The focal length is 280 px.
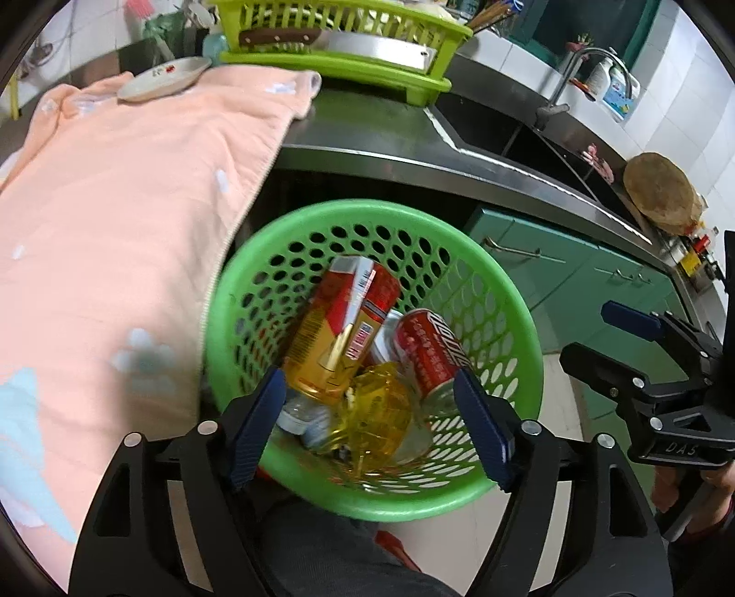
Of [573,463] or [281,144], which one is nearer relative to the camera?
[573,463]

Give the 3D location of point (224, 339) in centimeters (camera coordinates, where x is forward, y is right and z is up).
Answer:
(16.5, -9.3, -2.7)

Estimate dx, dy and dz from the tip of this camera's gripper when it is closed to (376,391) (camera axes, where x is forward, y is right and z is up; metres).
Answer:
(0.119, 0.007, -0.051)

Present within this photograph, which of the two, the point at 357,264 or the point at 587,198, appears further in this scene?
the point at 587,198

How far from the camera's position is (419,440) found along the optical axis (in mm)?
262

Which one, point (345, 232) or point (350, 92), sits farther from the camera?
point (350, 92)

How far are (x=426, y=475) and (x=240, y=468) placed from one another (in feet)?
0.589

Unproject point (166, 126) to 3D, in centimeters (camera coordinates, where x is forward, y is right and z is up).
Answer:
(21.6, -23.3, 19.5)

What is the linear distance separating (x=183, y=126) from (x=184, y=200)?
139 mm

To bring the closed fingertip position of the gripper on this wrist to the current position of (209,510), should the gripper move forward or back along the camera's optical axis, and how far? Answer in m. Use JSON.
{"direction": "back", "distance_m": 0.089}

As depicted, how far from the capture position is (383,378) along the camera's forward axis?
26.1 centimetres

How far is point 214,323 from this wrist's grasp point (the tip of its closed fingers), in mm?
109

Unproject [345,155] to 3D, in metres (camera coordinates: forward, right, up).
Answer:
(0.269, -0.025, 0.147)

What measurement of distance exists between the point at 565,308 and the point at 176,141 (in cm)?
90.8

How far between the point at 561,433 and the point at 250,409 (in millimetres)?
1315

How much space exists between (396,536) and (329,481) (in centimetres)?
82.4

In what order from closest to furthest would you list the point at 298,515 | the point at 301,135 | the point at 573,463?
the point at 573,463
the point at 298,515
the point at 301,135

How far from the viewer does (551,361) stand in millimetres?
1096

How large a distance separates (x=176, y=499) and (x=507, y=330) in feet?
0.975

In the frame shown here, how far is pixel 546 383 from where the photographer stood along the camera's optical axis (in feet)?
3.381

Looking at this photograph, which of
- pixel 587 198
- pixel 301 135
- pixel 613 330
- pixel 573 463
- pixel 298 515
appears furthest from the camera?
pixel 613 330

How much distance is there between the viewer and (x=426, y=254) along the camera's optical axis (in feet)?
0.977

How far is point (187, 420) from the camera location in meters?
0.131

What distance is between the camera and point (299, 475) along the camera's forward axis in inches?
5.19

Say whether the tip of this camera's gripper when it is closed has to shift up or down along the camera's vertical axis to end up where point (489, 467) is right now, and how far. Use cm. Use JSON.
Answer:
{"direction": "down", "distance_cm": 2.0}

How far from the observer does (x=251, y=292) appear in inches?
8.42

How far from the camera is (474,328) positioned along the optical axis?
0.964 feet
